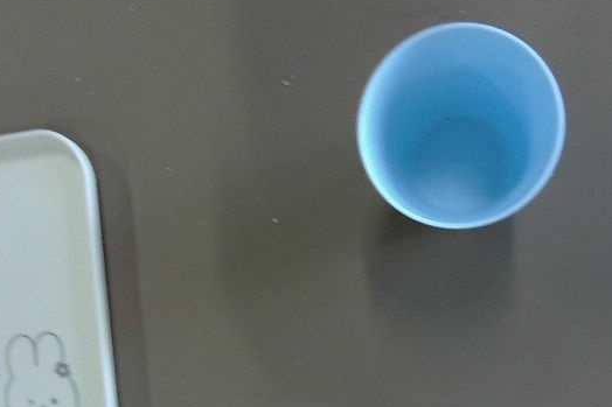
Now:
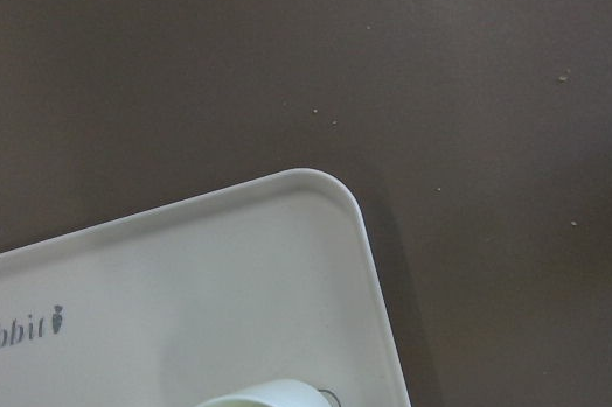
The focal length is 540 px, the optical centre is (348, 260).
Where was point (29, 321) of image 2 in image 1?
out of view
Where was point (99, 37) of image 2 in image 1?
out of view
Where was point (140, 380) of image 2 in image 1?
out of view
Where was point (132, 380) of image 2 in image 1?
out of view
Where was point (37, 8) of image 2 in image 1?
out of view
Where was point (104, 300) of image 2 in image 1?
out of view
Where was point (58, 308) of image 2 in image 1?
out of view
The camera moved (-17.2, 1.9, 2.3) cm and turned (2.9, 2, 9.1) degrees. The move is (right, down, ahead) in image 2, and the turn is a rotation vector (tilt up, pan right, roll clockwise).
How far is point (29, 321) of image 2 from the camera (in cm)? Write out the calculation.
Same point in image 1: out of view, so can't triangulate
Estimated depth ≈ 32.9 cm
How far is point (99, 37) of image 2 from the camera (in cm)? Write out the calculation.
Same point in image 1: out of view, so can't triangulate
Estimated depth ≈ 32.6 cm
